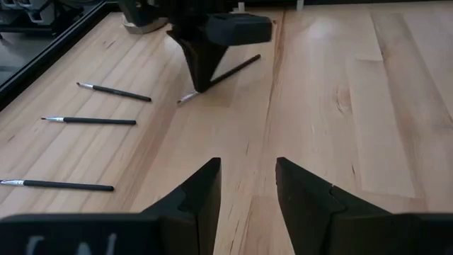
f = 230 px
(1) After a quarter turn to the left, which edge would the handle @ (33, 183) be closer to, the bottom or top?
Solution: bottom
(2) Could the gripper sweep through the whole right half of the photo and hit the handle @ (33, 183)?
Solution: no
